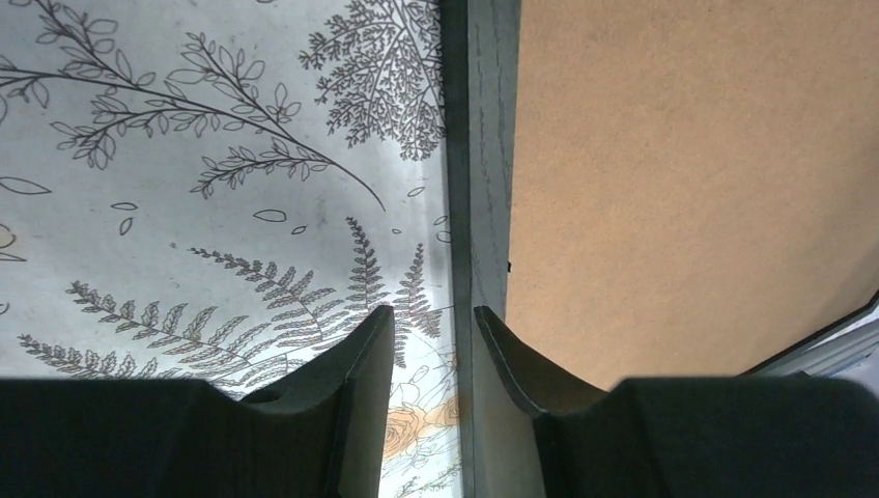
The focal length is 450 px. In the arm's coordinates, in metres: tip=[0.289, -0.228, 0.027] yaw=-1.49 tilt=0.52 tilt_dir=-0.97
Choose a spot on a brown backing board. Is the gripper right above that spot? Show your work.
Brown backing board: pixel (693, 239)
Spot straight below the gripper: (414, 281)
Offset right in the picture ≈ 0.154 m
Offset up in the picture ≈ -0.026 m, ignoring height (the point only appears above the landing spot because of the viewpoint)
Picture right, in the arm's axes = (cos(yaw), sin(yaw)) = (cos(-1.49), sin(-1.49)) = (0.081, -0.997)
Picture up, in the arm's axes = (-sin(yaw), cos(yaw)) = (0.997, 0.081)
Move = offset right × picture right + offset up × picture up = 0.154 × (0.081, -0.997) + (-0.026) × (0.997, 0.081) = (-0.013, -0.156) m
Goal = tip + move = (0.289, -0.228) + (-0.013, -0.156) = (0.276, -0.384) m
Distance to move = √((-0.013)² + (-0.156)²) = 0.157 m
Lined up (within 0.02 m)? 0.157 ≥ 0.02, so no
